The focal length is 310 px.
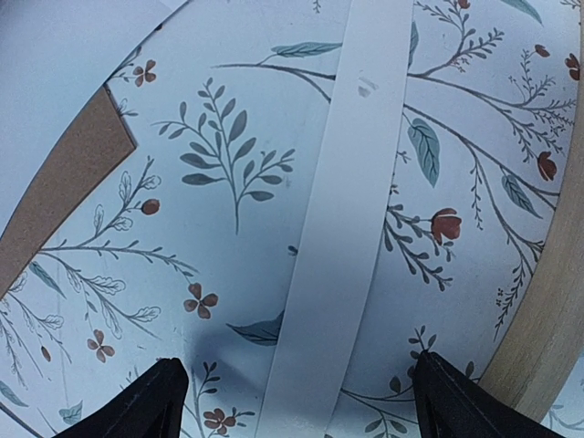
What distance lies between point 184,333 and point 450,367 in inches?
3.52

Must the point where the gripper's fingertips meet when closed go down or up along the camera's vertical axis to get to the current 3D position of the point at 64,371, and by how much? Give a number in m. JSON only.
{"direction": "down", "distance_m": 0.021}

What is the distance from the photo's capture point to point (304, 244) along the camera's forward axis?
100 mm

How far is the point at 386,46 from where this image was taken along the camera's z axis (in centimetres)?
10.0

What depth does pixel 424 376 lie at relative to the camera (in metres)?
0.085

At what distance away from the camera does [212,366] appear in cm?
10.1

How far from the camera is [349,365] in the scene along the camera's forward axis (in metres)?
0.097

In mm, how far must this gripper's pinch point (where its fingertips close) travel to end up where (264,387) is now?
15

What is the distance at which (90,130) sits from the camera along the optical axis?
108 millimetres

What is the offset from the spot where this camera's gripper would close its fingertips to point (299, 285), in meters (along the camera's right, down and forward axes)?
(0.001, -0.030, 0.006)

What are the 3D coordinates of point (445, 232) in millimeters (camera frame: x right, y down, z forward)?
(51, 5, 96)

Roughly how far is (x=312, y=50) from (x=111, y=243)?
0.343 feet

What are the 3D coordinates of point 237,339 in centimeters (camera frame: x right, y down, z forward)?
(-1.9, 4.2, 10.1)

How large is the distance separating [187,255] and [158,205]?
2.1 centimetres

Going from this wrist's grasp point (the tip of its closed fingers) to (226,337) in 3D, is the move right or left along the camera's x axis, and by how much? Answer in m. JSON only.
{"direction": "left", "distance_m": 0.025}

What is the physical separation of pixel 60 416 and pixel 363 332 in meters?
0.159

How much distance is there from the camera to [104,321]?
105 millimetres

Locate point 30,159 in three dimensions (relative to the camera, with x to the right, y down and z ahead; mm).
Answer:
(-127, -28, 111)

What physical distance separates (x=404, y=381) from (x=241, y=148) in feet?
0.327

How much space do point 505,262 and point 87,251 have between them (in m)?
0.160

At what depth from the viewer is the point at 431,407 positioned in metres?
0.080

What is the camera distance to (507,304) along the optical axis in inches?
3.64
